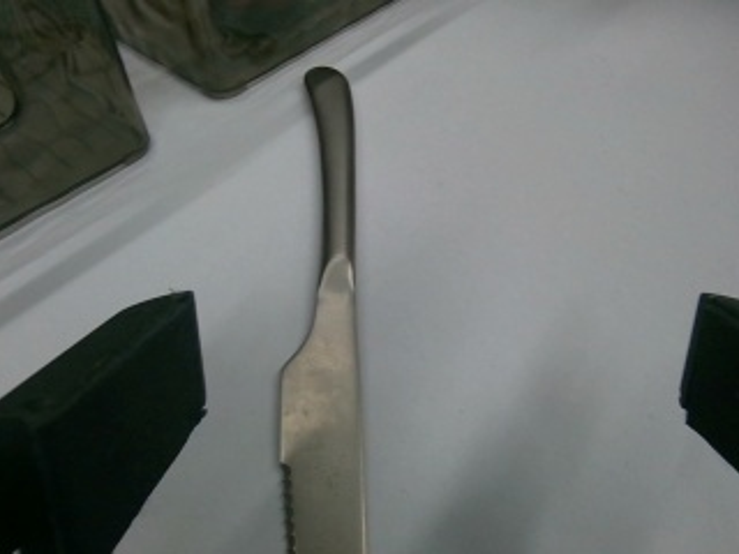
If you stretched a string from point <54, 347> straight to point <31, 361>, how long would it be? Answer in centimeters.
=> approx 0.6 centimeters
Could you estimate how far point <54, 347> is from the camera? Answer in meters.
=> Its depth is about 0.144 meters.
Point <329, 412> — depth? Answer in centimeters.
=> Depth: 13.4 centimeters.
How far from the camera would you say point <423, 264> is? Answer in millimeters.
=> About 164 millimeters from the camera.
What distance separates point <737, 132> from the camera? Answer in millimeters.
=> It's roughly 210 millimeters from the lens.
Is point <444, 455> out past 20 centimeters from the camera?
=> no
